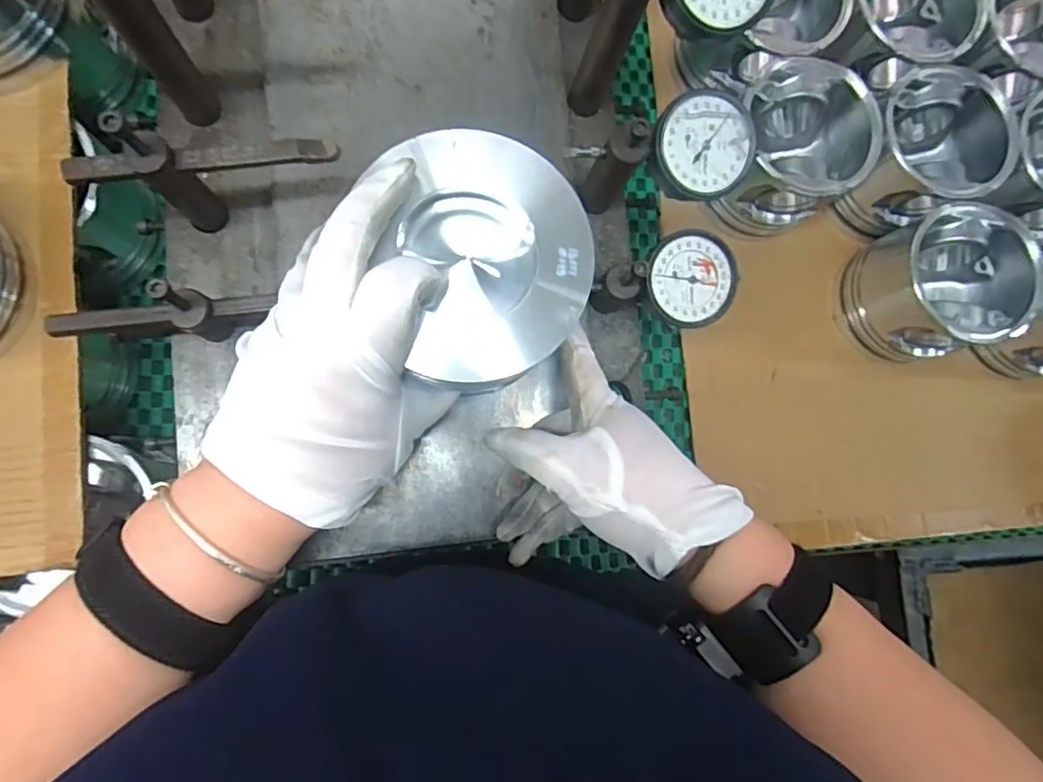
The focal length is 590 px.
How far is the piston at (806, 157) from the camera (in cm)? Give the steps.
Edge pixels: (775, 58), (775, 235)
Real size ≈ 15.0 cm
Size in pixels = 235 − 58 = 177 px
Depth = focal length × real size ÷ size in pixels = 590 × 15.0 ÷ 177 = 50.0 cm
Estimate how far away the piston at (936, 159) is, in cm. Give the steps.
Edge pixels: (960, 67), (872, 239)
Real size ≈ 17.0 cm
Size in pixels = √((960 − 872)² + (239 − 67)²) = 193 px
Depth = focal length × real size ÷ size in pixels = 590 × 17.0 ÷ 193 = 52.0 cm
